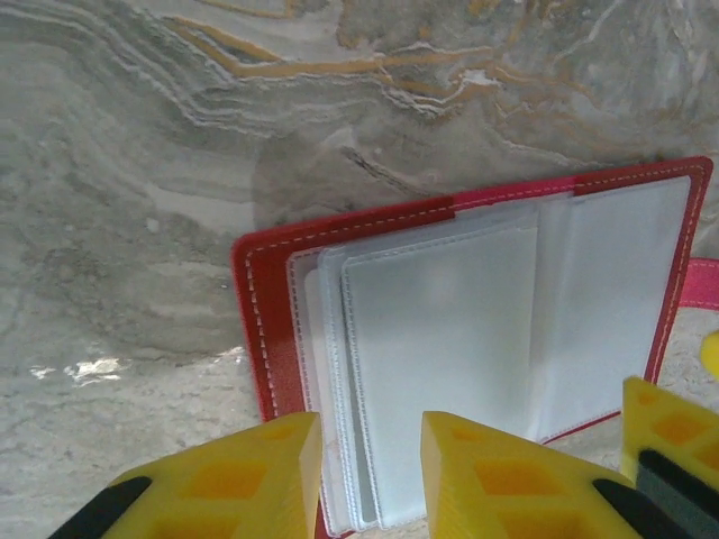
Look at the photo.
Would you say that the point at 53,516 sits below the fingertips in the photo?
Yes.
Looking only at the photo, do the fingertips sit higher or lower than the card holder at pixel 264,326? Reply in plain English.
The fingertips are lower in the photo.
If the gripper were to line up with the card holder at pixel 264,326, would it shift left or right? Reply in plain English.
To bring the tool in line with the card holder at pixel 264,326, nudge it left.
